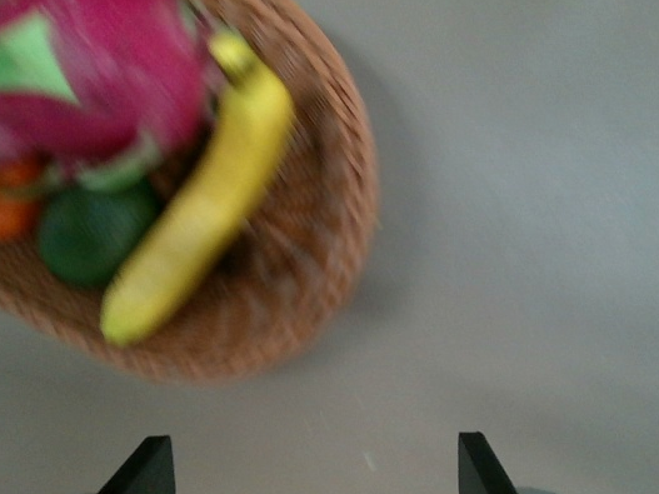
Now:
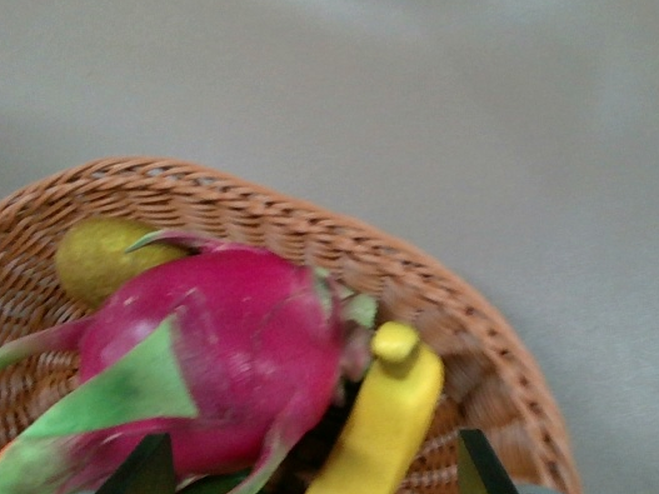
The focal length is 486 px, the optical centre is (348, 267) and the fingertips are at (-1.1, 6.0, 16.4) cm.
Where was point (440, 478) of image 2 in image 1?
[296, 196]
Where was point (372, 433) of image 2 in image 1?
[228, 142]
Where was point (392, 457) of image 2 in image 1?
[245, 163]
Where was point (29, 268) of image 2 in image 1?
out of view
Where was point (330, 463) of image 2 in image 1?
[199, 166]
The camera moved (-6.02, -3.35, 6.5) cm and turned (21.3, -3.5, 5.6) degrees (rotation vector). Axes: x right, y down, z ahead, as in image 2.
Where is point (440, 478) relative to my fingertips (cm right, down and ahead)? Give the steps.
In image 1: (296, 196)
Lens distortion: small
With the camera's turn undone = (296, 196) rotated by (-21.3, 3.5, -5.6) degrees = (328, 383)
Shift in x = 328 − 440 = -112 px
Pixels from centre = 328 − 348 = -20 px
Depth = (focal length × move right − pixels from centre × move ahead) ÷ shift = (486 × (-6.02) − (-20) × 6.5) ÷ (-112) = (-2925.72 − (-130)) ÷ (-112) = -2795.72 ÷ (-112) = 25.0 cm
Right of the camera ≈ 4.8 cm
Down from the camera ≈ 11.0 cm
From the fingertips = (right, down, depth) − fingertips = (4.8, 11.0, 25.0) − (-1.1, 6.0, 16.4) = (5.9, 5.0, 8.6) cm
Between the fingers? no
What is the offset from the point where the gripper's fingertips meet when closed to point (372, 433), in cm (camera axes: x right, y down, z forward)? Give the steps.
In image 1: (228, 142)
Lens distortion: small
With the camera's turn undone = (228, 142) rotated by (-21.3, 3.5, -5.6) degrees = (259, 336)
Shift in x = 259 − 372 = -113 px
Pixels from centre = 259 − 348 = -89 px
Depth = (focal length × move right − pixels from centre × move ahead) ÷ shift = (486 × (-6.02) − (-89) × 6.5) ÷ (-113) = (-2925.72 − (-578.5)) ÷ (-113) = -2347.22 ÷ (-113) = 20.8 cm
Right of the camera = (x − centre x) × depth ÷ focal length = (372 − 348) × 20.8 ÷ 486 = 1.0 cm
Down from the camera = (y − centre y) × depth ÷ focal length = (433 − 267) × 20.8 ÷ 486 = 7.1 cm
From the fingertips = (right, down, depth) − fingertips = (1.0, 7.1, 20.8) − (-1.1, 6.0, 16.4) = (2.1, 1.1, 4.4) cm
Between the fingers? no
